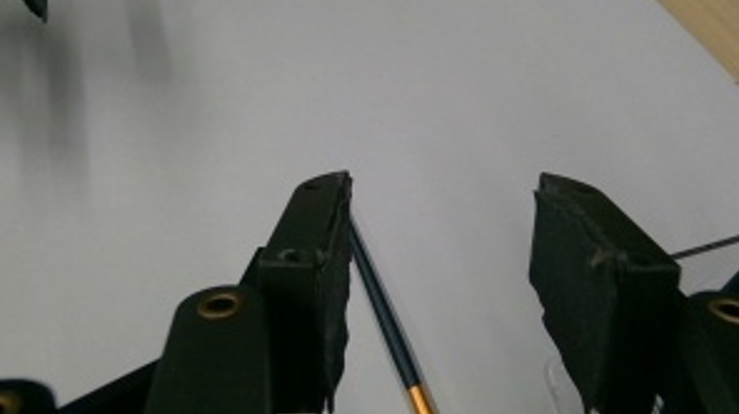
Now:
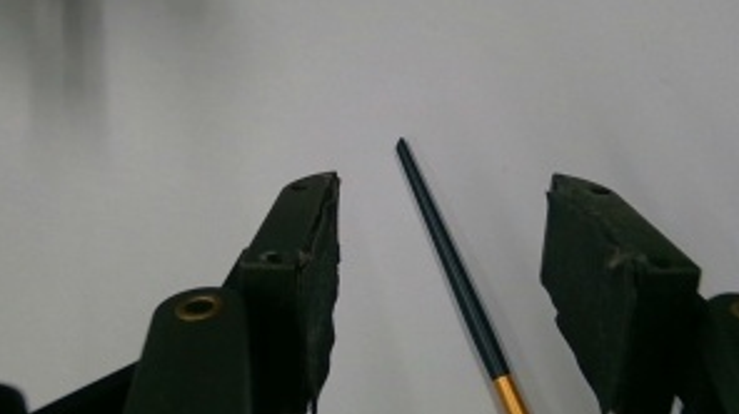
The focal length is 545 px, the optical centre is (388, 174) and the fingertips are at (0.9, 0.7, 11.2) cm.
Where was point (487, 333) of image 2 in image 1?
[402, 350]
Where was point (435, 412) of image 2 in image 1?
out of view
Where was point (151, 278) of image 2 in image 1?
[127, 302]
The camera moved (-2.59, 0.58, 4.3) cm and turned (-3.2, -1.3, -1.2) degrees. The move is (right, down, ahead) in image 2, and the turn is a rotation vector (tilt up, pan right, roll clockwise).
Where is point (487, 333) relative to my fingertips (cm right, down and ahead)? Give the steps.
Same point in image 1: (402, 350)
Lens distortion: small
Without the rotation = (402, 350) rotated by (3.2, 1.3, 1.2) degrees = (411, 317)
Shift in x = 411 − 487 = -76 px
Pixels from centre = 411 − 388 = 23 px
Depth = (focal length × move right − pixels from centre × move ahead) ÷ shift = (545 × (-2.59) − 23 × 4.3) ÷ (-76) = (-1411.55 − 98.9) ÷ (-76) = -1510.45 ÷ (-76) = 19.9 cm
Right of the camera = (x − centre x) × depth ÷ focal length = (487 − 388) × 19.9 ÷ 545 = 3.6 cm
Down from the camera = (y − centre y) × depth ÷ focal length = (333 − 174) × 19.9 ÷ 545 = 5.8 cm
From the fingertips = (right, down, depth) − fingertips = (3.6, 5.8, 19.9) − (0.9, 0.7, 11.2) = (2.7, 5.1, 8.7) cm
If I closed now, would that point be between the fingertips? no
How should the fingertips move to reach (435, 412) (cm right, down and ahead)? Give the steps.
Same point in image 1: out of view, so can't triangulate
Depth by eye ≈ 19.2 cm
Right of the camera = (x − centre x) × depth ÷ focal length = (435 − 388) × 19.2 ÷ 545 = 1.7 cm
Down from the camera = (y − centre y) × depth ÷ focal length = (412 − 174) × 19.2 ÷ 545 = 8.4 cm
From the fingertips = (right, down, depth) − fingertips = (1.7, 8.4, 19.2) − (0.9, 0.7, 11.2) = (0.8, 7.7, 8.0) cm
If I closed now, would that point be between the fingertips? no
